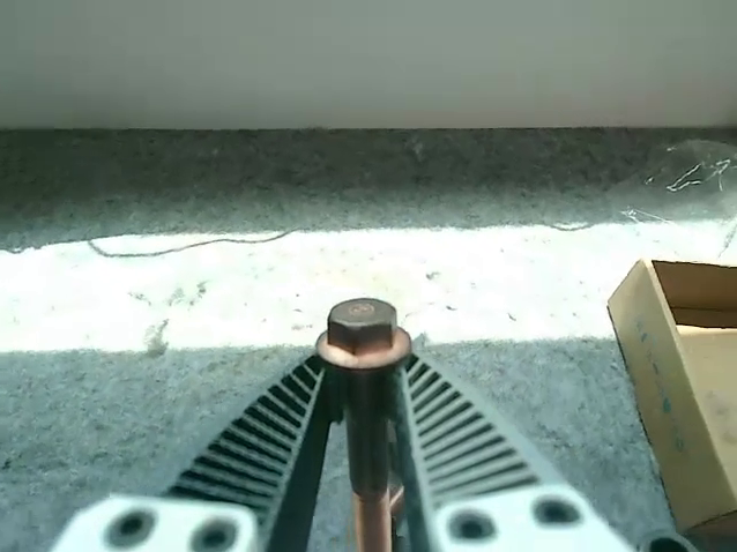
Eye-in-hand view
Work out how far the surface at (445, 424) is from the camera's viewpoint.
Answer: It's roughly 0.097 meters from the lens.
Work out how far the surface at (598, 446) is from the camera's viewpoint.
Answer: It's roughly 0.306 meters from the lens.
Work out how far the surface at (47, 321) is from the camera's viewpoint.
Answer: It's roughly 0.336 meters from the lens.
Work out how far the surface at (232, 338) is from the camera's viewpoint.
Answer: It's roughly 0.336 meters from the lens.
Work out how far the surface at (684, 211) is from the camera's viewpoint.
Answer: It's roughly 0.443 meters from the lens.
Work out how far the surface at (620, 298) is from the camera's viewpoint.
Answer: It's roughly 0.353 meters from the lens.
